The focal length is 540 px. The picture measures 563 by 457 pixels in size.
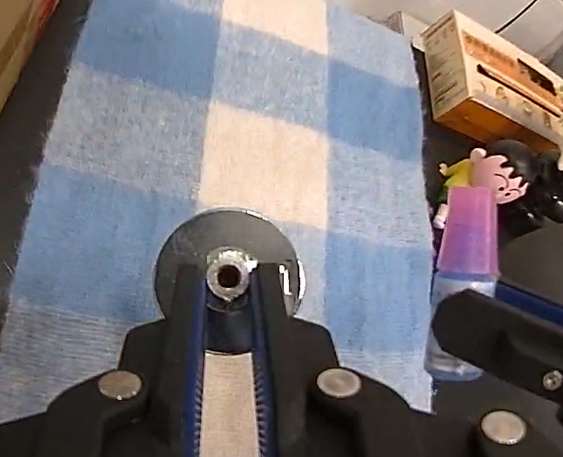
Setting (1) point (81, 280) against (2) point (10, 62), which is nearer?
(2) point (10, 62)

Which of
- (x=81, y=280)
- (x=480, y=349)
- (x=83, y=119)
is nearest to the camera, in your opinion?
(x=480, y=349)

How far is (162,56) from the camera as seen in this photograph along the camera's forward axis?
0.448 meters

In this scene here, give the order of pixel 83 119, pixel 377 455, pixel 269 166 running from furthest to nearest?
pixel 269 166 → pixel 83 119 → pixel 377 455

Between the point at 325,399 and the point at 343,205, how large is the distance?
1.402 feet

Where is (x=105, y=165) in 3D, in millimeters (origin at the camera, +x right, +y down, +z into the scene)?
(-135, -47, 392)

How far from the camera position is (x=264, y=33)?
0.518m

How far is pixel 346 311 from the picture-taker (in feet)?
1.548

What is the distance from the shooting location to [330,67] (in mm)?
550

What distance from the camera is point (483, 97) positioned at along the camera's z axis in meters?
0.585

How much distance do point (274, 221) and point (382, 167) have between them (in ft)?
0.492

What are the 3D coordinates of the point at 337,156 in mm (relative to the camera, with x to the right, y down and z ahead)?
(55, -69, 517)

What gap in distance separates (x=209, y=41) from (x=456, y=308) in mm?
408

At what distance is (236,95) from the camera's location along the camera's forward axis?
476 millimetres

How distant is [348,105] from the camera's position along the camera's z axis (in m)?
0.546

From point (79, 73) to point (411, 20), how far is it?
4.525ft

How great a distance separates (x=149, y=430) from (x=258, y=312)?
0.121 feet

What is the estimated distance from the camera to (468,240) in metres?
0.147

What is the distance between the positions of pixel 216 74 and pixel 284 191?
12.3cm

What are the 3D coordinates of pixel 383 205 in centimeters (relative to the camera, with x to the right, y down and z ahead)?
(10.2, -2.1, 53.0)

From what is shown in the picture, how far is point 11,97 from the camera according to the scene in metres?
0.368

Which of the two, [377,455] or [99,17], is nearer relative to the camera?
[377,455]

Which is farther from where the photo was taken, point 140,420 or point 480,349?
point 480,349
